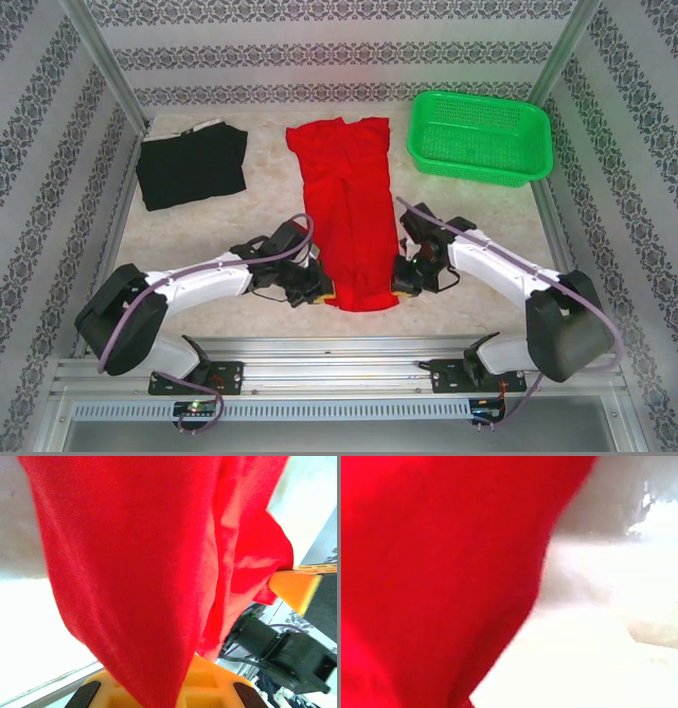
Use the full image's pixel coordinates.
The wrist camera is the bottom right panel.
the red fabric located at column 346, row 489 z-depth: 0.117 m
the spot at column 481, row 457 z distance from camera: 0.108 m
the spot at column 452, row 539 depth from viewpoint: 0.116 m
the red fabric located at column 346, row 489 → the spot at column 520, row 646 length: 0.070 m
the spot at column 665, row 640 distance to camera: 0.132 m
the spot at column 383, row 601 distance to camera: 0.128 m
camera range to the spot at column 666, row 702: 0.144 m
